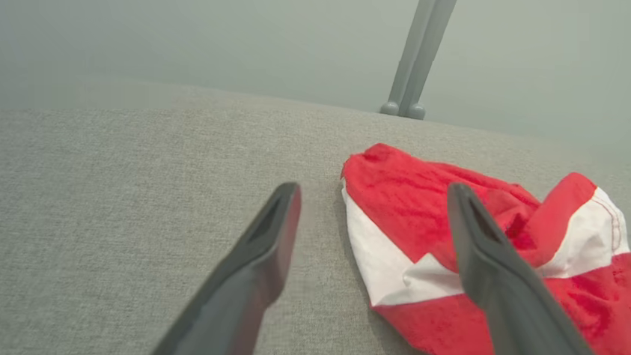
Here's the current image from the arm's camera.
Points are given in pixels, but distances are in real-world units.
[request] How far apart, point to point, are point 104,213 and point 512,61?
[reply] 77.1 centimeters
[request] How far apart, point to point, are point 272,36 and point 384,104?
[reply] 26.2 centimeters
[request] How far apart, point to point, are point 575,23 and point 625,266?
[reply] 69.1 centimeters
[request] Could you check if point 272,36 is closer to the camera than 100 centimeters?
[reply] yes
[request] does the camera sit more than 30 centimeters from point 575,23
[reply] yes
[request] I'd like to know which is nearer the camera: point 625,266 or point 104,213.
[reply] point 625,266
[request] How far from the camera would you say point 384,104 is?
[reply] 76.1 centimeters
